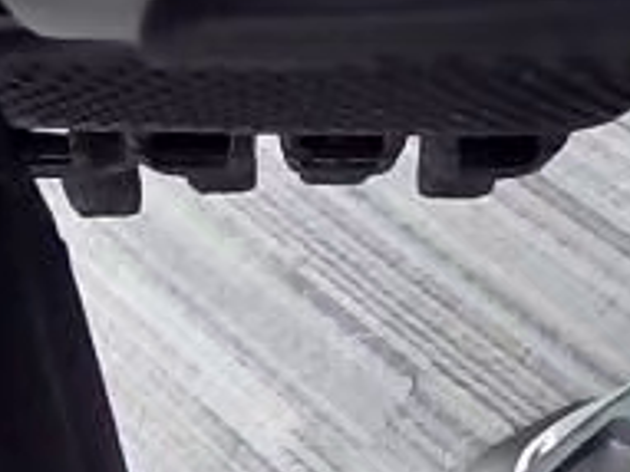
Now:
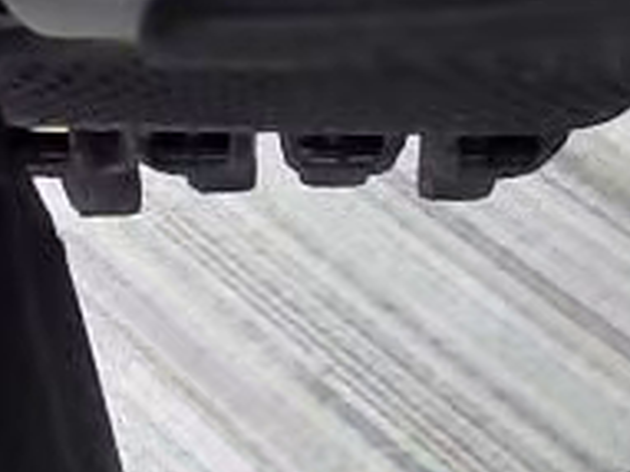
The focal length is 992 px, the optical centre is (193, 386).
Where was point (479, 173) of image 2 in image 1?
on the gripper
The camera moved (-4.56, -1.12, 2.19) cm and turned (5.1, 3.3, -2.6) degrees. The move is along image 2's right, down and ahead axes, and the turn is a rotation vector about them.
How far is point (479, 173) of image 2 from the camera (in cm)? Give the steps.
Match in image 1: it moves with the camera, so can't triangulate
Depth ≈ 10.4 cm
